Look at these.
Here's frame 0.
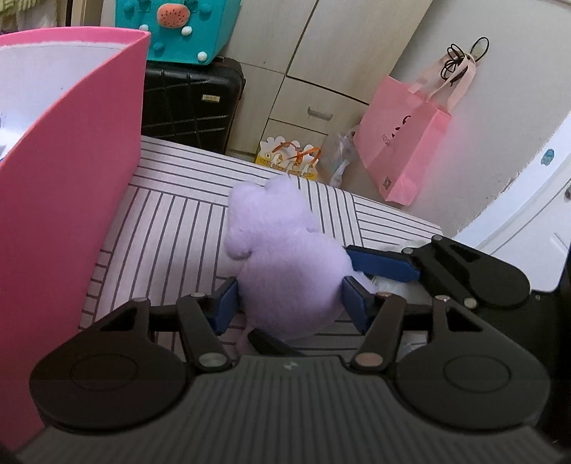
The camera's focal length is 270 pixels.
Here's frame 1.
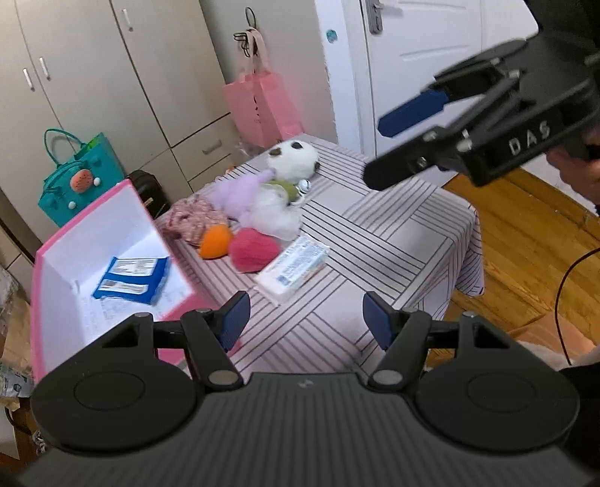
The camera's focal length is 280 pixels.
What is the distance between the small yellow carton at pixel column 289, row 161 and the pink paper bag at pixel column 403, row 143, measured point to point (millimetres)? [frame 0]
481 mm
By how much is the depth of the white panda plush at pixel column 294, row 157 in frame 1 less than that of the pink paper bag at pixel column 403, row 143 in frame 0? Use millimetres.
169 mm
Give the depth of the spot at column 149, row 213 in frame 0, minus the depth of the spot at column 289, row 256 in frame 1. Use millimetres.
-143 mm
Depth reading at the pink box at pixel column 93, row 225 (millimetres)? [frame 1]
345 mm
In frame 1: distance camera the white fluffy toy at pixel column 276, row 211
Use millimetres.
332 mm
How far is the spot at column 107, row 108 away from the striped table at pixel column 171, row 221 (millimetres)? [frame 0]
93 mm
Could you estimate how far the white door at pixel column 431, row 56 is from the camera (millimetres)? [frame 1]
777 mm
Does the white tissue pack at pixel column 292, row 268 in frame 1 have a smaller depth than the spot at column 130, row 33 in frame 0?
nope
